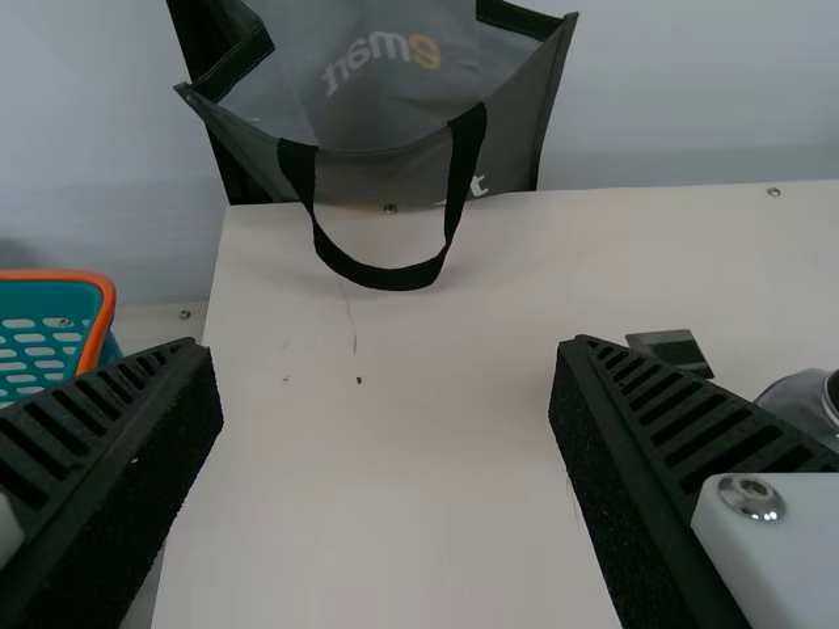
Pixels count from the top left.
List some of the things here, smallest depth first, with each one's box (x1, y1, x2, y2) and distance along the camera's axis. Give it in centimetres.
1. teal plastic basket: [0, 270, 121, 408]; 43.9 cm
2. gray shopping bag: [176, 0, 577, 291]; 60.1 cm

